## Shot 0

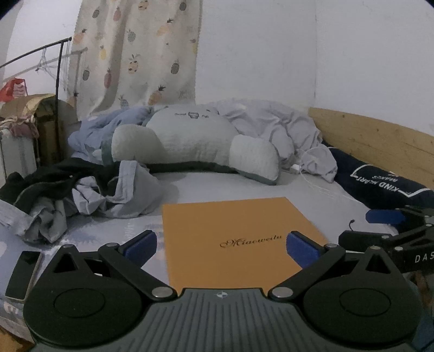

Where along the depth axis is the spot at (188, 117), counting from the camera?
888 mm
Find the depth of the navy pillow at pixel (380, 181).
717 mm
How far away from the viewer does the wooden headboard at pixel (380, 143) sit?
952 mm
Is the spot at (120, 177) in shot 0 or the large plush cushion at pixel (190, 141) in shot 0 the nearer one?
the spot at (120, 177) in shot 0
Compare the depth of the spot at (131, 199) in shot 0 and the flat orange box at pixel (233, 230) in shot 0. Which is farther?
the spot at (131, 199) in shot 0
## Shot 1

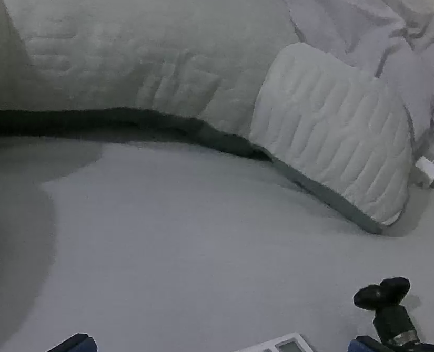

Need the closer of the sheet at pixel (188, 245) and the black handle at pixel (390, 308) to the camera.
the black handle
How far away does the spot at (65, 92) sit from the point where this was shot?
447 mm
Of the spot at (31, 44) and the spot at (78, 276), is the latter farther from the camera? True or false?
false
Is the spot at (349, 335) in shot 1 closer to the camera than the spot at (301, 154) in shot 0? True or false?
true
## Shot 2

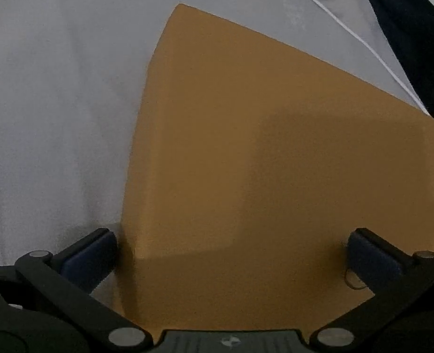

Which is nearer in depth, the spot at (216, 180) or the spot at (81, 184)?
the spot at (216, 180)
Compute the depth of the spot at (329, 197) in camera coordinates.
152 mm
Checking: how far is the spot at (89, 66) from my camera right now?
192 mm
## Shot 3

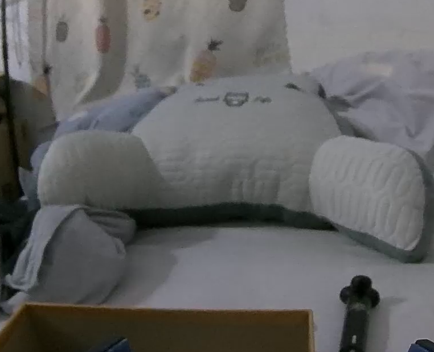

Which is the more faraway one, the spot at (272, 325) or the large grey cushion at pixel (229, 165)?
the large grey cushion at pixel (229, 165)
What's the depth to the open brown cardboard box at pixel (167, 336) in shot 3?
376 mm
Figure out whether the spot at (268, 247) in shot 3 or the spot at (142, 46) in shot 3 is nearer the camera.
the spot at (268, 247) in shot 3
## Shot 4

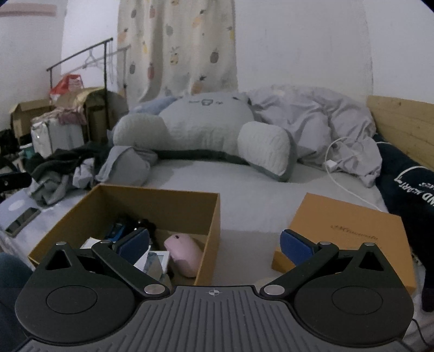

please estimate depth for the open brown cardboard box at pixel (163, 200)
414 mm
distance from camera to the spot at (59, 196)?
573 mm
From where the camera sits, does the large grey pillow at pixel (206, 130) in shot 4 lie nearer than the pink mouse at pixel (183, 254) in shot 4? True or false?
false
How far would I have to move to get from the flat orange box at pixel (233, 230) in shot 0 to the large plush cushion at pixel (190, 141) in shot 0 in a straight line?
573 mm
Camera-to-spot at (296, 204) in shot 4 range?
557 mm
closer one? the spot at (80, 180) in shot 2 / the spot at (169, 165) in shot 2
the spot at (169, 165) in shot 2
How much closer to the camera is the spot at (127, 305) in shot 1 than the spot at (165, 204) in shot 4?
93 mm
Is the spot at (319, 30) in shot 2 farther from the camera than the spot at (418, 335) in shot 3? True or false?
false
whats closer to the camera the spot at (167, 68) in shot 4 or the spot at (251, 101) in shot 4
the spot at (251, 101) in shot 4
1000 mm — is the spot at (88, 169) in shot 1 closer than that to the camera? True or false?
true
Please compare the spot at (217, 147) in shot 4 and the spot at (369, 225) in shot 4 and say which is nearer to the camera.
the spot at (369, 225) in shot 4
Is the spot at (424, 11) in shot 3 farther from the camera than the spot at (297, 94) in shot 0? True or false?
false
